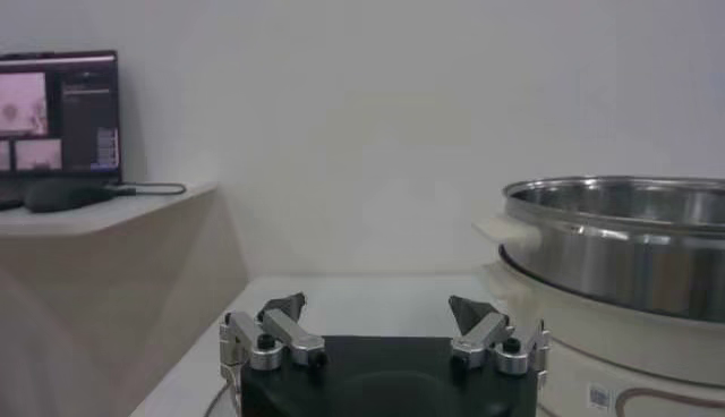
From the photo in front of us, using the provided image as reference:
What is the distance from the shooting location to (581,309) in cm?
33.7

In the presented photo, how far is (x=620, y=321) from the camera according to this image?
0.317 m

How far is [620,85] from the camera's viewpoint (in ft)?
2.165

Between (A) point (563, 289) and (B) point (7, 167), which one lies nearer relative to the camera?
(A) point (563, 289)

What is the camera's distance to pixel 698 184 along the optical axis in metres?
0.481

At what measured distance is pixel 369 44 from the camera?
0.693 meters

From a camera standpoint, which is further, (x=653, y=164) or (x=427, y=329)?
(x=653, y=164)

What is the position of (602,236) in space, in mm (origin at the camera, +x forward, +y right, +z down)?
(313, 202, 22)

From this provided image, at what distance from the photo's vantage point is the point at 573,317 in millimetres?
345

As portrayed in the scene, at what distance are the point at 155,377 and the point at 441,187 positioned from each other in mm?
814

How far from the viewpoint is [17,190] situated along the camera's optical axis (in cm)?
69.8

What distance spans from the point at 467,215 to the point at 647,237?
0.448 m

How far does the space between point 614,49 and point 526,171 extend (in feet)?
0.838

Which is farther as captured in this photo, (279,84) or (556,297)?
(279,84)

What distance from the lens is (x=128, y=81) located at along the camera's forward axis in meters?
0.736

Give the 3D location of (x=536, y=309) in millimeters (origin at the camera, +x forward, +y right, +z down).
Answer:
(376, 174, 101)

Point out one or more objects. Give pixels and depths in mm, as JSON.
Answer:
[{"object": "small sticker", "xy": [599, 397], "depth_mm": 343}]

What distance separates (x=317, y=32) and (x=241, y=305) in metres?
0.525
